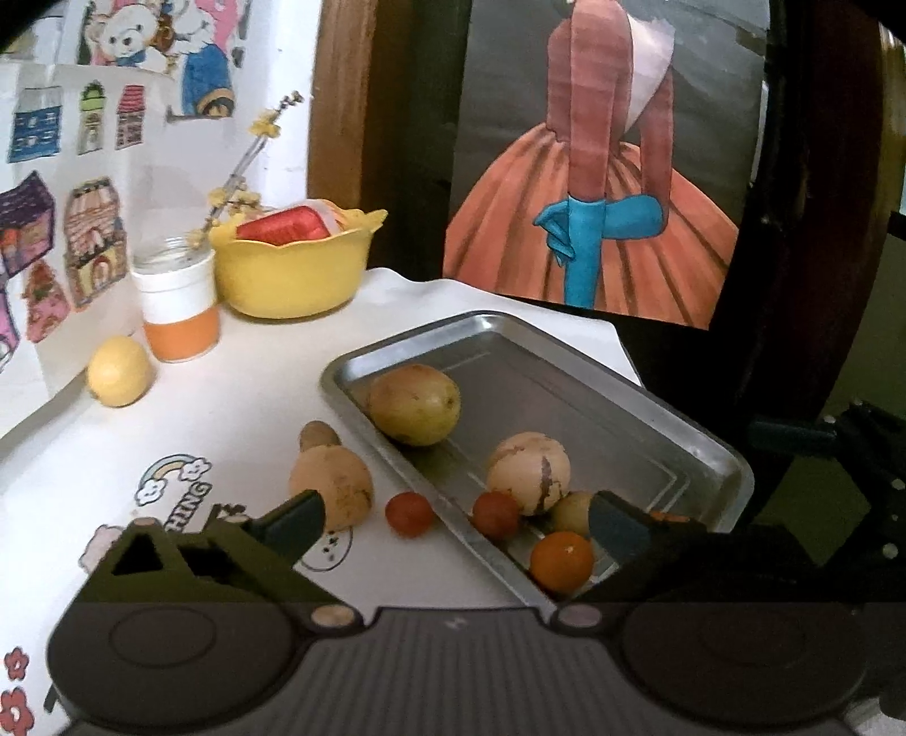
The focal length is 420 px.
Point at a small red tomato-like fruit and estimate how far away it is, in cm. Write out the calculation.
Pixel: (410, 514)
Edge pixels: (398, 494), (421, 535)
Size in pixels = √((421 - 398)² + (535 - 494)²) = 47 px
Actual size ≈ 2.4 cm
Depth = focal length × actual size / size in pixels = 420 × 2.4 / 47 = 21.4 cm
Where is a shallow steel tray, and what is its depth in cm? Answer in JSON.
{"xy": [517, 376], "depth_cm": 35.2}
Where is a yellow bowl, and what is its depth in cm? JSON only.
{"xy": [306, 277], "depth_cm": 37.3}
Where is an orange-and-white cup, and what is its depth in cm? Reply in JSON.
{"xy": [177, 292], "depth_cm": 29.4}
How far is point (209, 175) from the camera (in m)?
0.371
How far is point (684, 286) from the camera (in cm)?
75.9
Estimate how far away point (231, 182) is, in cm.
31.3
